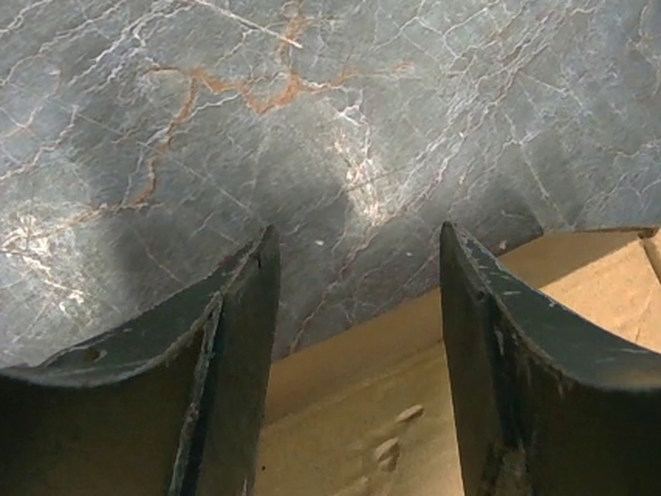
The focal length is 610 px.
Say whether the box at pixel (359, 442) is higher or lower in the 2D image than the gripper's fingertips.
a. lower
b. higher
a

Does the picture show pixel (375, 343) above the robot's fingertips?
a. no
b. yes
a

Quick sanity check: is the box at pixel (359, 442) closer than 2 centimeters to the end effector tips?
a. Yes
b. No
b

